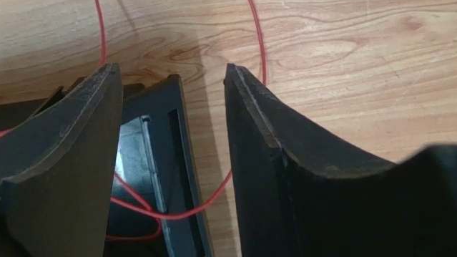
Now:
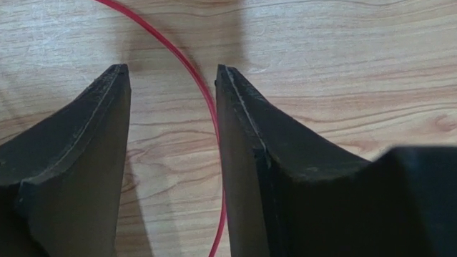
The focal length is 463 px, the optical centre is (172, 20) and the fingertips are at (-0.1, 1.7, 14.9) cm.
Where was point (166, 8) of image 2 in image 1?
out of view
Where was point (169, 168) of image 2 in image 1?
[226, 59]
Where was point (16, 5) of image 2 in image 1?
out of view
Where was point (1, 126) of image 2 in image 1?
[119, 26]
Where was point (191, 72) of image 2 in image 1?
out of view
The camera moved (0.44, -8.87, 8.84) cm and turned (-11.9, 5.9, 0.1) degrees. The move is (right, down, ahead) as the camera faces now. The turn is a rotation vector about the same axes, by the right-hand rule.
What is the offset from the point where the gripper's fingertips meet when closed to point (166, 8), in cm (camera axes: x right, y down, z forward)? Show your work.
Match in image 1: out of view, so can't triangulate
Depth ≈ 14.7 cm
Right of the camera = (x - centre x) · depth / focal length = (166 - 172) · 14.7 / 463 = -0.2 cm
Down from the camera = (y - centre y) · depth / focal length = (8 - 20) · 14.7 / 463 = -0.4 cm
From the fingertips = (right, down, depth) - fingertips = (-0.2, -0.4, 14.7) - (-0.1, 1.7, 14.9) = (-0.1, -2.1, -0.2) cm
Between the fingers? maybe
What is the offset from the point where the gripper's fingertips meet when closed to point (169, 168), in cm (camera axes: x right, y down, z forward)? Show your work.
Match in image 1: (226, 59)
Lens distortion: small
Corrected for the turn = (226, 59) rotated by (11.9, -5.9, -0.1) degrees = (178, -38)
Disparity in y = -38 - 168 = -206 px
Pixels from centre = -38 - 20 = -58 px
Depth = (focal length · move down - pixels from centre · move ahead) / disparity = (463 · (-8.87) - (-58) · 8.84) / (-206) = (-4106.81 - (-512.72)) / (-206) = -3594.09 / (-206) = 17.4 cm
Right of the camera = (x - centre x) · depth / focal length = (169 - 172) · 17.4 / 463 = -0.1 cm
Down from the camera = (y - centre y) · depth / focal length = (168 - 20) · 17.4 / 463 = 5.6 cm
From the fingertips = (right, down, depth) - fingertips = (-0.1, 5.6, 17.4) - (-0.1, 1.7, 14.9) = (0.0, 3.9, 2.5) cm
Between the fingers? no
